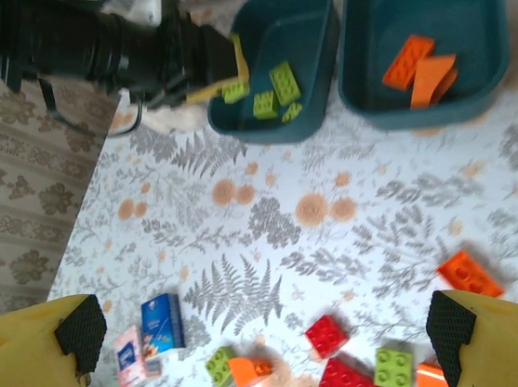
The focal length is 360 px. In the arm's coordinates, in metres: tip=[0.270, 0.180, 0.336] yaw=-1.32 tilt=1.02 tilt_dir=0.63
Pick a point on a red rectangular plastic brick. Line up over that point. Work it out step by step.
Red rectangular plastic brick: pixel (326, 336)
Where the gripper would land: (442, 339)
Offset right in the image ≈ -0.106 m
Offset up in the image ≈ 0.008 m
Image right, in the arm's axes = (cos(yaw), sin(yaw)) = (cos(-1.32), sin(-1.32)) = (0.248, -0.969)
Image up, in the arm's axes = (-sin(yaw), cos(yaw)) = (0.969, 0.248)
Move = offset right * image right + offset up * image up = -0.106 * (0.248, -0.969) + 0.008 * (0.969, 0.248) = (-0.019, 0.105) m
Goal = tip + move = (0.270, 0.180) + (-0.019, 0.105) = (0.251, 0.285) m
Distance to move = sqrt((-0.019)^2 + 0.105^2) = 0.107 m
Lined up already (within 0.02 m)? 0.107 >= 0.02, so no
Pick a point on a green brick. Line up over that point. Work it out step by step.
Green brick: pixel (392, 364)
Where the gripper would land: (442, 339)
Offset right in the image ≈ -0.044 m
Offset up in the image ≈ -0.019 m
Image right, in the arm's axes = (cos(yaw), sin(yaw)) = (cos(-1.32), sin(-1.32)) = (0.248, -0.969)
Image up, in the arm's axes = (-sin(yaw), cos(yaw)) = (0.969, 0.248)
Move = offset right * image right + offset up * image up = -0.044 * (0.248, -0.969) + (-0.019) * (0.969, 0.248) = (-0.029, 0.038) m
Goal = tip + move = (0.270, 0.180) + (-0.029, 0.038) = (0.241, 0.218) m
Distance to move = sqrt((-0.029)^2 + 0.038^2) = 0.048 m
Lined up already (within 0.02 m)? 0.048 >= 0.02, so no
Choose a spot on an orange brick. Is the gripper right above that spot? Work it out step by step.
Orange brick: pixel (399, 78)
Where the gripper would land: (442, 339)
Offset right in the image ≈ 0.019 m, after correcting for the viewing angle (in raw pixels, the point is left of the landing spot)
Offset up in the image ≈ 0.284 m
Image right, in the arm's axes = (cos(yaw), sin(yaw)) = (cos(-1.32), sin(-1.32)) = (0.248, -0.969)
Image up, in the arm's axes = (-sin(yaw), cos(yaw)) = (0.969, 0.248)
Move = offset right * image right + offset up * image up = 0.019 * (0.248, -0.969) + 0.284 * (0.969, 0.248) = (0.280, 0.052) m
Goal = tip + move = (0.270, 0.180) + (0.280, 0.052) = (0.550, 0.232) m
Distance to move = sqrt(0.280^2 + 0.052^2) = 0.285 m
Lined up (within 0.02 m)? 0.285 >= 0.02, so no
